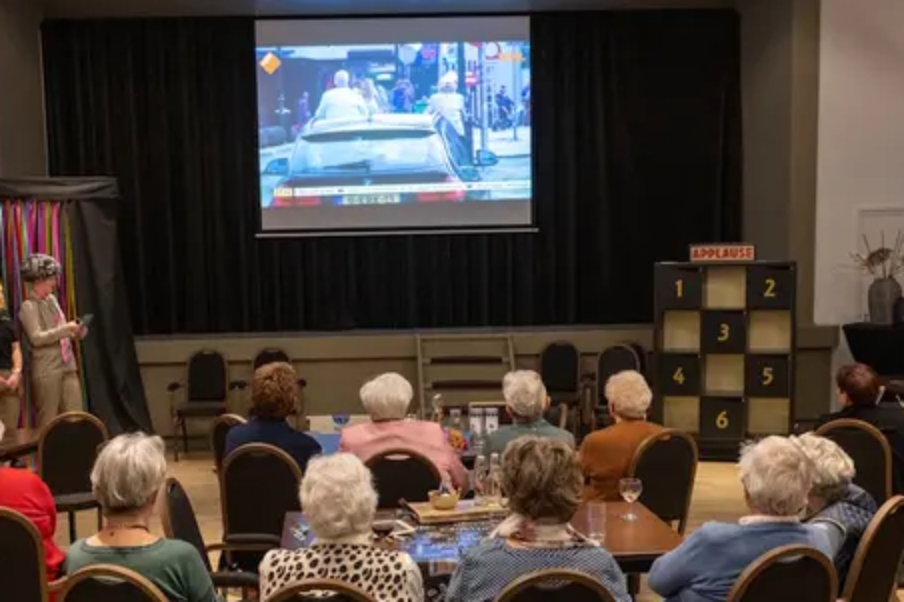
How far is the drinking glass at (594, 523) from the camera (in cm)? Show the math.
Edges: (597, 502), (597, 544)
Physical span ~ 15.1 cm
Span in the image = 544 - 502 = 42 px
Focal length ~ 1230 px
Depth = focal length * physical span / span in the image = 1230 * 15.1 / 42 = 442.2 cm
